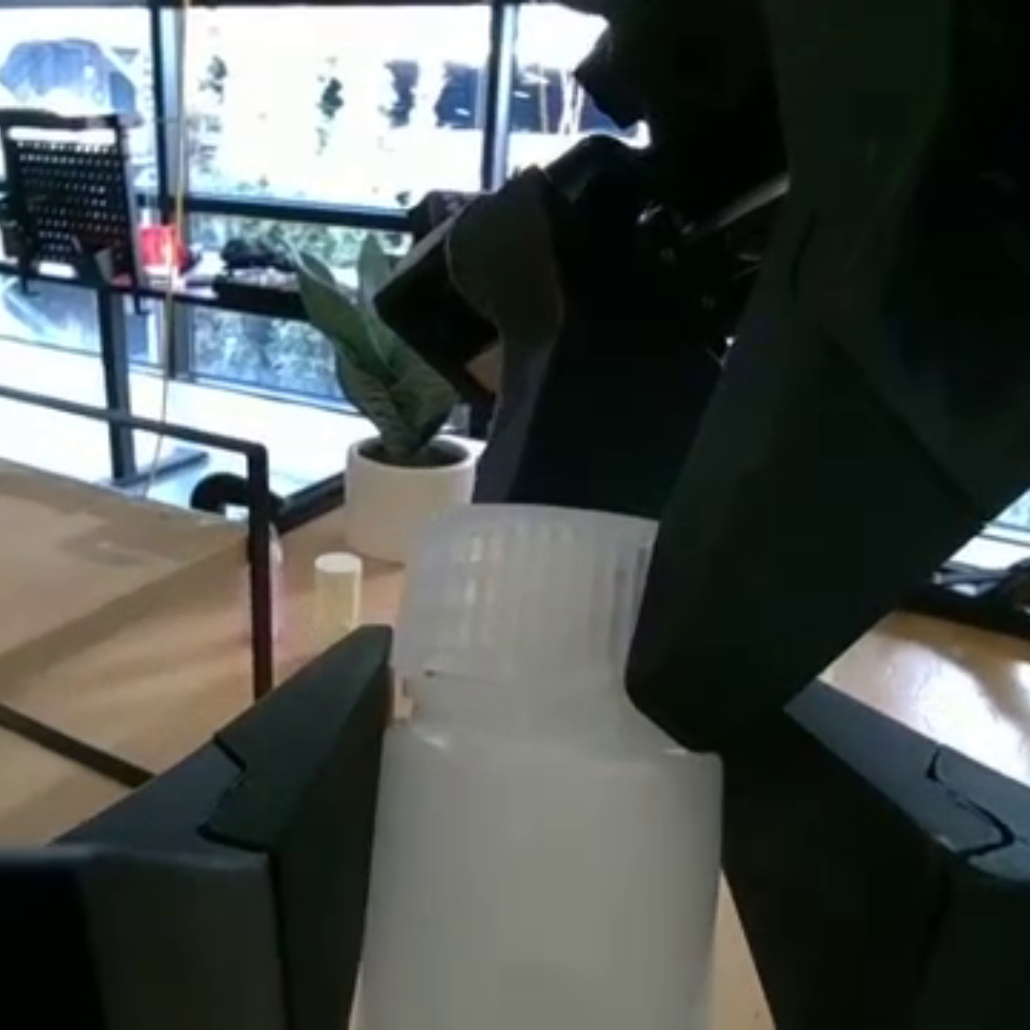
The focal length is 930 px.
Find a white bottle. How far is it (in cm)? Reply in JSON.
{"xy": [545, 876], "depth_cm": 8.3}
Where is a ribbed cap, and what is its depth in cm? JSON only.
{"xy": [525, 573], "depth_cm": 8.9}
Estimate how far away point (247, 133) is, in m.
3.70
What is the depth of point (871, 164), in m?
0.09
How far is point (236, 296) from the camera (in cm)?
231.7
